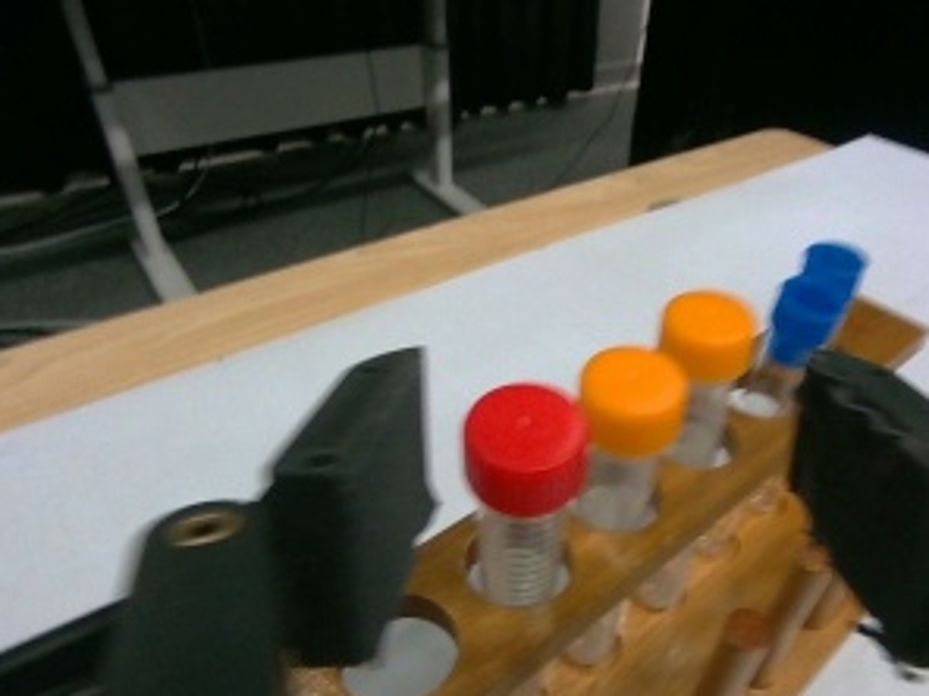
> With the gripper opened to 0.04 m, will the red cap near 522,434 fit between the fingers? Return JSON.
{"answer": true}
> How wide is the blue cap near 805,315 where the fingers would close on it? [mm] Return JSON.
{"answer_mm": 15}
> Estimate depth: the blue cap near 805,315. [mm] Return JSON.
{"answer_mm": 163}
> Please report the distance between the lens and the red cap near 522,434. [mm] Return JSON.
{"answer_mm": 113}
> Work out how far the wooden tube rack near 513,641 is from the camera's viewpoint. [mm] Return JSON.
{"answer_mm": 130}
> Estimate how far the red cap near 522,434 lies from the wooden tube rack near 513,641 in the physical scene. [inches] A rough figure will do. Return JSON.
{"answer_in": 2}
